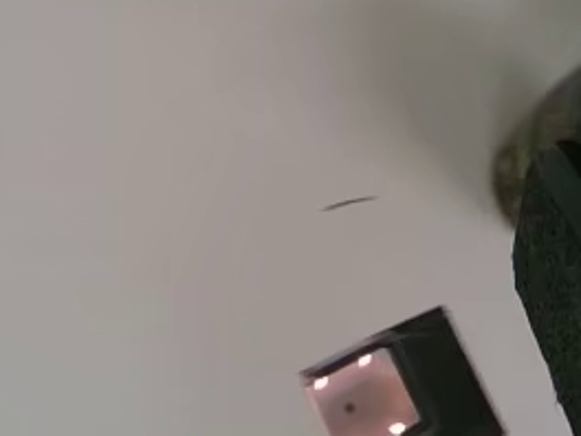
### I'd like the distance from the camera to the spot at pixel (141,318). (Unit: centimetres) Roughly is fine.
35

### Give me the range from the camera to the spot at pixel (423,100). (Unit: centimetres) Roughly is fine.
40

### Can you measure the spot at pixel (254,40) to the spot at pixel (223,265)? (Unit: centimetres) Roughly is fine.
11

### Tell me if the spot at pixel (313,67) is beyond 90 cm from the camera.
No.

